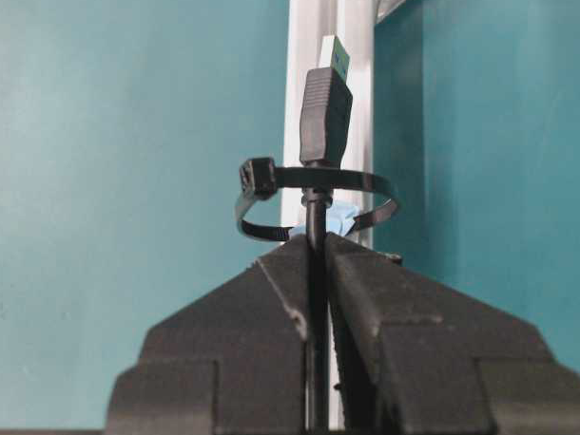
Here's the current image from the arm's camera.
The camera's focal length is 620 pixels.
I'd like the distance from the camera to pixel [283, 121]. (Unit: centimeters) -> That's 23.6 centimeters.
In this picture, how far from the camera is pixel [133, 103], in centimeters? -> I'd estimate 24.1 centimeters.
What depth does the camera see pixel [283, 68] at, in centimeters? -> Approximately 24.1 centimeters.
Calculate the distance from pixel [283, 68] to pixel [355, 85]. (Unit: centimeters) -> Estimated: 4.1 centimeters.
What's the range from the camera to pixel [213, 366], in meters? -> Maybe 0.071 meters.
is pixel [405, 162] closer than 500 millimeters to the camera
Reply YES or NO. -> YES
